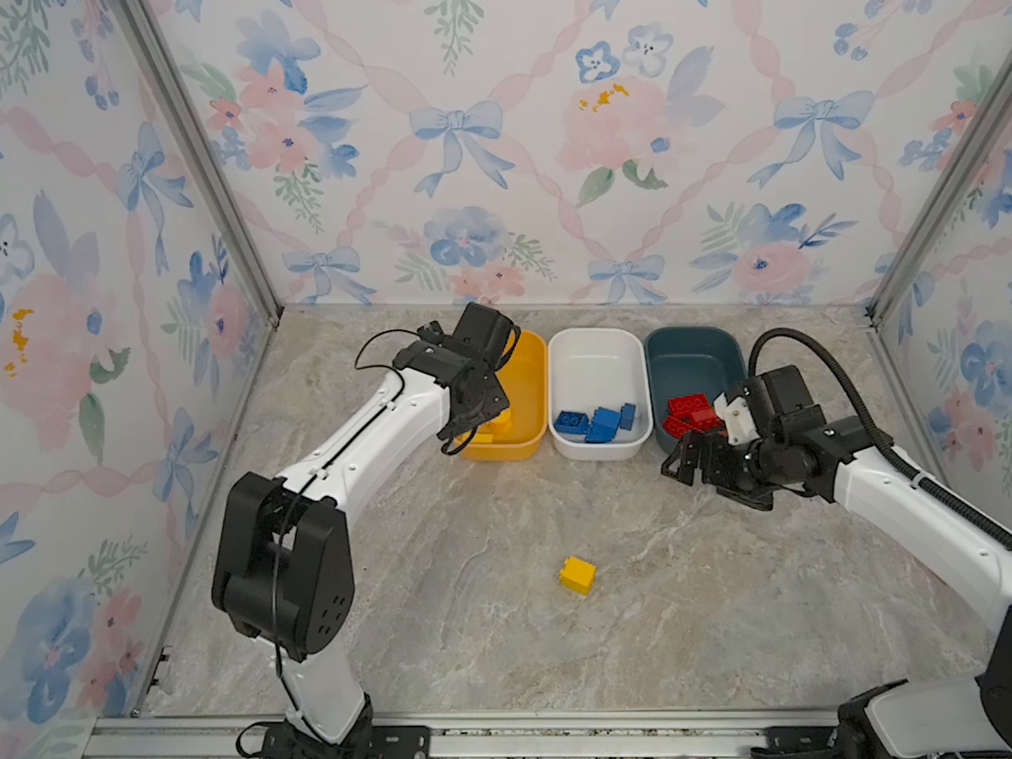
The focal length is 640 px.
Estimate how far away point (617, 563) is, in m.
0.914
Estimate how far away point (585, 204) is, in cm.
109.5
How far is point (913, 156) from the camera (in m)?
1.023
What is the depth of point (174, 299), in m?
0.952
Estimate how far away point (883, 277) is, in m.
1.209
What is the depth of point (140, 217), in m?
0.870
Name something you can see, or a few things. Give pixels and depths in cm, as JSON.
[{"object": "blue lego brick", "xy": [603, 428], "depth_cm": 102.9}, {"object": "dark teal plastic bin", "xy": [683, 361], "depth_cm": 114.6}, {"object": "white plastic bin", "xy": [591, 368], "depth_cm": 113.1}]
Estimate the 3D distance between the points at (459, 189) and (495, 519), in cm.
54.3
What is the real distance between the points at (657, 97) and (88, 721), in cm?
112.3
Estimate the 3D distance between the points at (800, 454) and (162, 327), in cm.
86.8
